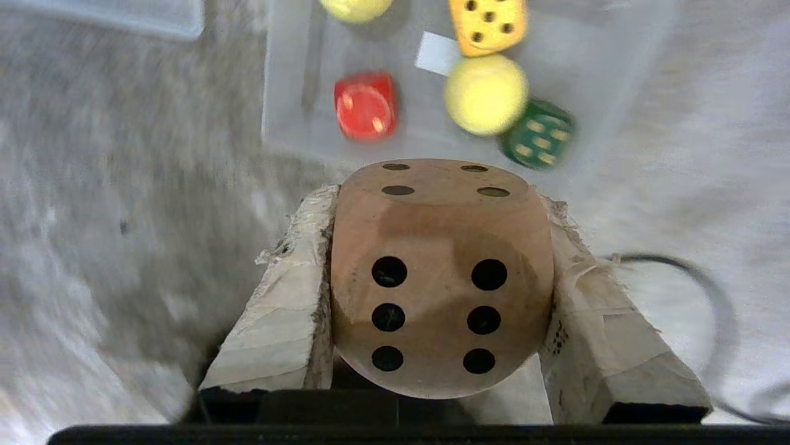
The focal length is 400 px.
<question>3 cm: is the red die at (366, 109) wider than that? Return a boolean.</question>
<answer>True</answer>
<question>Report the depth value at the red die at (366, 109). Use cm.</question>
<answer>32.9 cm</answer>
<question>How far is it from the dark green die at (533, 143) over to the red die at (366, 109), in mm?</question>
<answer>142 mm</answer>
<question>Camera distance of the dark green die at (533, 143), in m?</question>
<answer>0.329 m</answer>
